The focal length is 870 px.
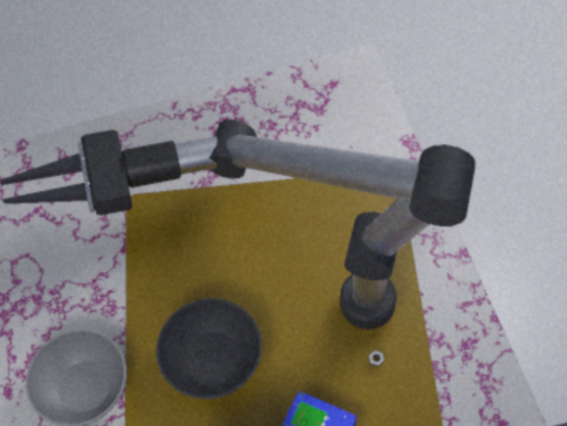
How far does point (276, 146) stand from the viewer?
3.318 ft

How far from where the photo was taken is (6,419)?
104.2 cm

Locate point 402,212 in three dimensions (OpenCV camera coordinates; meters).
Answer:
(0.116, -0.001, 0.846)

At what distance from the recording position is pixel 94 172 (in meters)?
1.070

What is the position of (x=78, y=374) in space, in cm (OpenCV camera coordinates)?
(-25.3, 19.9, 106.2)

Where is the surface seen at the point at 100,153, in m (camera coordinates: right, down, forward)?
(-0.228, -0.075, 1.080)

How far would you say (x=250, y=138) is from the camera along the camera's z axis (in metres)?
1.069

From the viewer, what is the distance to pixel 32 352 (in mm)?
1084

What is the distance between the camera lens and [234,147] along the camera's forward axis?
3.537ft

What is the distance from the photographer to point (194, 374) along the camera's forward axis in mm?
1055

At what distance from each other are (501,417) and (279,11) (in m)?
1.424

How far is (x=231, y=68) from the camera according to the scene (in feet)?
6.956

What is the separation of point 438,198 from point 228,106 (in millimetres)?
543

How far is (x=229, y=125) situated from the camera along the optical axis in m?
1.107
